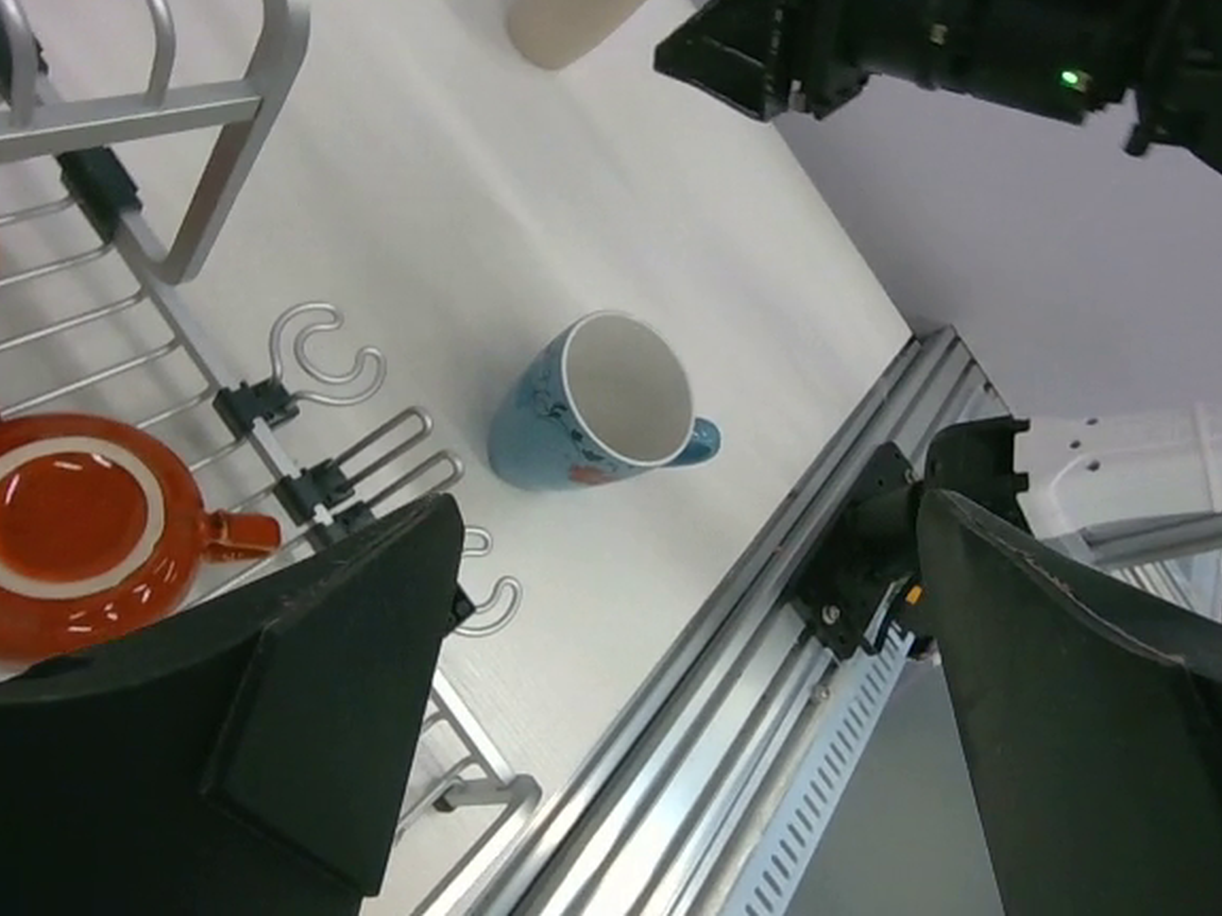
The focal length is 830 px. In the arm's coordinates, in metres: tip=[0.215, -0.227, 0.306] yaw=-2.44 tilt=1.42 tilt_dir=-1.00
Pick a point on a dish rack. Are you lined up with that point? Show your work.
Dish rack: at (132, 336)
Spot straight below the gripper: (274, 710)
Error right in the image: about -0.096 m
Error up in the image: about 0.150 m
Image right, in the arm's axes = (cos(yaw), sin(yaw)) = (cos(-2.44), sin(-2.44)) = (-0.764, -0.645)
Image up, in the arm's axes = (-sin(yaw), cos(yaw)) = (0.645, -0.764)
Move = error right * image right + error up * image up = -0.096 * (-0.764, -0.645) + 0.150 * (0.645, -0.764) = (0.170, -0.053) m
Goal = tip + move = (0.215, -0.227) + (0.170, -0.053) = (0.385, -0.280) m
Length of the move = sqrt(0.170^2 + (-0.053)^2) = 0.178 m
Lined up (within 0.02 m)? 0.178 >= 0.02, so no
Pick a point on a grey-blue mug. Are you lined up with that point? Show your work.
Grey-blue mug: at (615, 385)
Spot straight below the gripper: (274, 710)
Error right in the image: about 0.122 m
Error up in the image: about 0.172 m
Image right, in the arm's axes = (cos(yaw), sin(yaw)) = (cos(-2.44), sin(-2.44)) = (-0.764, -0.645)
Image up, in the arm's axes = (-sin(yaw), cos(yaw)) = (0.645, -0.764)
Move = error right * image right + error up * image up = 0.122 * (-0.764, -0.645) + 0.172 * (0.645, -0.764) = (0.018, -0.210) m
Goal = tip + move = (0.215, -0.227) + (0.018, -0.210) = (0.233, -0.437) m
Length of the move = sqrt(0.018^2 + (-0.210)^2) = 0.211 m
Lined up (within 0.02 m)? 0.211 >= 0.02, so no
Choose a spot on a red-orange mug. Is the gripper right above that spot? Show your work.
Red-orange mug: at (105, 532)
Spot straight below the gripper: (274, 710)
Error right in the image: about -0.082 m
Error up in the image: about 0.031 m
Image right, in the arm's axes = (cos(yaw), sin(yaw)) = (cos(-2.44), sin(-2.44)) = (-0.764, -0.645)
Image up, in the arm's axes = (-sin(yaw), cos(yaw)) = (0.645, -0.764)
Move = error right * image right + error up * image up = -0.082 * (-0.764, -0.645) + 0.031 * (0.645, -0.764) = (0.083, 0.029) m
Goal = tip + move = (0.215, -0.227) + (0.083, 0.029) = (0.298, -0.198) m
Length of the move = sqrt(0.083^2 + 0.029^2) = 0.088 m
Lined up (within 0.02 m)? 0.088 >= 0.02, so no
